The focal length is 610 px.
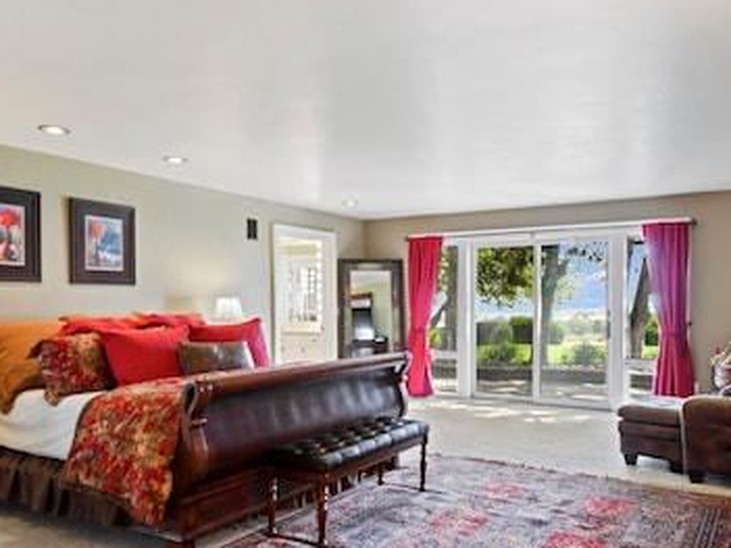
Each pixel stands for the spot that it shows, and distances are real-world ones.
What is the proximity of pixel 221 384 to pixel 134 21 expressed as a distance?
5.32 feet

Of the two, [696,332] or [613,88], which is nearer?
[613,88]

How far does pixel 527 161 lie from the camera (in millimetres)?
5019

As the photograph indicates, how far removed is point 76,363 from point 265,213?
3.44 m

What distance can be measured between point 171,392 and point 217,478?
1.60 ft

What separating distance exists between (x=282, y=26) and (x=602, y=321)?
18.1 feet

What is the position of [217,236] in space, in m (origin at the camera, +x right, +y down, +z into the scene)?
(-1.46, -0.35, 6.32)

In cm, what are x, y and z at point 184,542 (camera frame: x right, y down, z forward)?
(-85, 127, 282)

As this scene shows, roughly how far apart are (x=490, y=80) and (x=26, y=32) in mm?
2130

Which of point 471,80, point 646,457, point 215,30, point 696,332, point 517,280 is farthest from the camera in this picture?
point 517,280

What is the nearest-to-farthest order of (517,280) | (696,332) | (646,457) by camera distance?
(646,457) < (696,332) < (517,280)

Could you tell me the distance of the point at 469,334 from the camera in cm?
788

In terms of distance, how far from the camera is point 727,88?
10.9 feet

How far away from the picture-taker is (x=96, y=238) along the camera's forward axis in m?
5.26

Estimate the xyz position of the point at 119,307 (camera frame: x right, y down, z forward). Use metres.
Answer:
(-2.08, 0.31, 5.38)

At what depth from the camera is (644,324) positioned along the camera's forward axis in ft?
22.0

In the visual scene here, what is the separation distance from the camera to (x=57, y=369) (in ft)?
12.1

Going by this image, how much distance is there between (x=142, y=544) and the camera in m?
3.13

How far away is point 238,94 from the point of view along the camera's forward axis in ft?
11.7

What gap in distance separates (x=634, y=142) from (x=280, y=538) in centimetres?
358

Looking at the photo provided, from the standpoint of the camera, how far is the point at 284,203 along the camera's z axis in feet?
23.4

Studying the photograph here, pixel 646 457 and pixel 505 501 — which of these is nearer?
pixel 505 501

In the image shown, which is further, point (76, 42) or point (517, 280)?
point (517, 280)
